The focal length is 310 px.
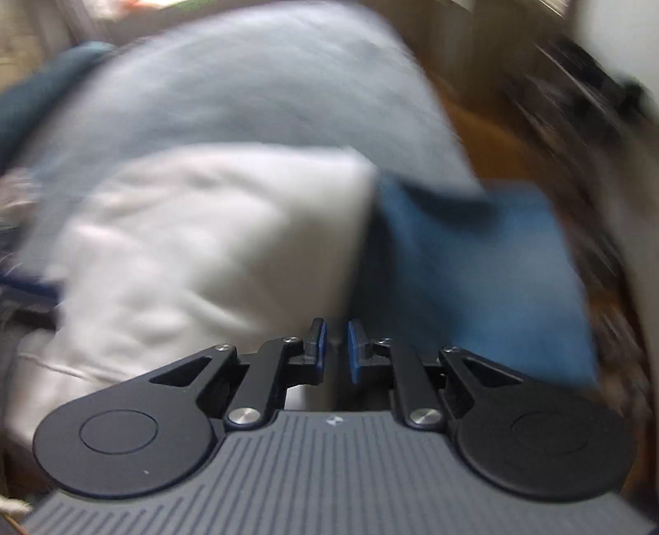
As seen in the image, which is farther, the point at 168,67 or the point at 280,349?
the point at 168,67

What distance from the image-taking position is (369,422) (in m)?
0.059

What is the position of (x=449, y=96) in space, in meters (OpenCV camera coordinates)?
(0.576, -0.863, 1.351)

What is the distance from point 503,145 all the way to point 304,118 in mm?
1124

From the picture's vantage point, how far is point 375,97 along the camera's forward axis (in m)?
0.588

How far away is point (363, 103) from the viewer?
575 millimetres

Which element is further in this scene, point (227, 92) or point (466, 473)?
point (227, 92)

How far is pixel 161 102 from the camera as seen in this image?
673 mm

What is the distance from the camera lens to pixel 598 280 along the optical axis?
0.841 m

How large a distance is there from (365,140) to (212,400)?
0.512 meters

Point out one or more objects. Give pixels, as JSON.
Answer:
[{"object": "blue cloth", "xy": [474, 280]}]

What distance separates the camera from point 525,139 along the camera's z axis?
1203 millimetres

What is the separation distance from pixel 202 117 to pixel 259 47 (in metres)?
0.433

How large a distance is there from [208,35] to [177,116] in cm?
70.7

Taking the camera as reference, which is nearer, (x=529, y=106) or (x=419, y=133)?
(x=419, y=133)

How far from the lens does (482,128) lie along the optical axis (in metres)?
1.294

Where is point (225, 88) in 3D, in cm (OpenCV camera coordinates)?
(-28.4, -44.4, 65.7)

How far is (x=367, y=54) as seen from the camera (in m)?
0.722
